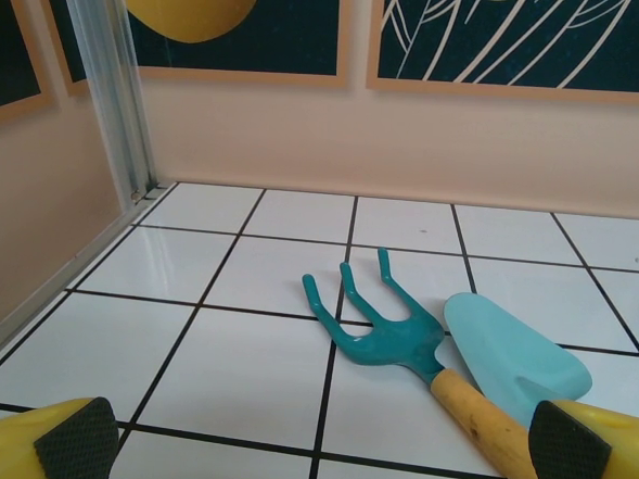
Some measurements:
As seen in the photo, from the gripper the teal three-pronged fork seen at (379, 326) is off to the right.
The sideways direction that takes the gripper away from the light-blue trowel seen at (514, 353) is left.
